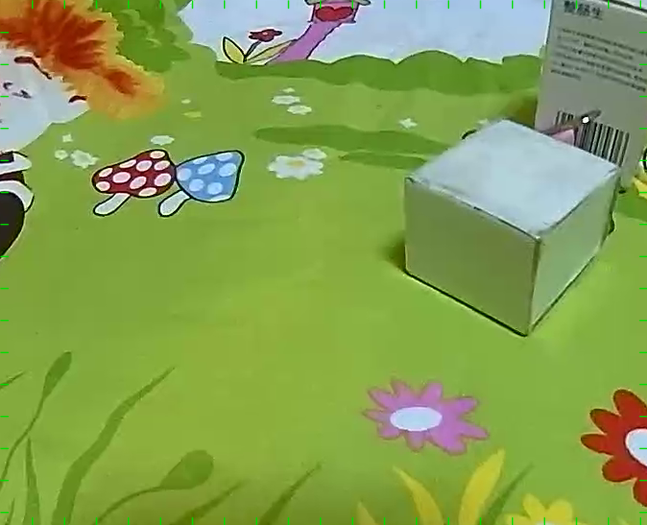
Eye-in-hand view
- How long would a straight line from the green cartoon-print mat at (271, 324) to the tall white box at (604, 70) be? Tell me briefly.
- Straight line: 13cm.
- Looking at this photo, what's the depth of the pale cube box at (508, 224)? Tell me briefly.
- I'd estimate 13cm.
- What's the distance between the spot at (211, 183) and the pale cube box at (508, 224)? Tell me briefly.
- Around 12cm, point to point.
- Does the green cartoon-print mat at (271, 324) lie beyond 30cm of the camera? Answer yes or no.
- no
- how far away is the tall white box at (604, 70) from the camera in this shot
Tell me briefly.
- Roughly 17cm.
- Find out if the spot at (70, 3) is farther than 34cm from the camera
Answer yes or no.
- no
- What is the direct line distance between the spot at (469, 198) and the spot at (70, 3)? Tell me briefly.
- Just about 24cm.
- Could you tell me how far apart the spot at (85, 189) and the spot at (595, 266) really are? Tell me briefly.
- Best guess: 19cm.
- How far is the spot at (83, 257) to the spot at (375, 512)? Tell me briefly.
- roughly 13cm
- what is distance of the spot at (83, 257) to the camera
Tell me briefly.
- About 19cm from the camera.
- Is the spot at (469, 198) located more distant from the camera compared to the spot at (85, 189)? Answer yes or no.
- no
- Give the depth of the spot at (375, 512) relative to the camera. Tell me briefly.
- Around 12cm.
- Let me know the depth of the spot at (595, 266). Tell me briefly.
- It's 16cm away.
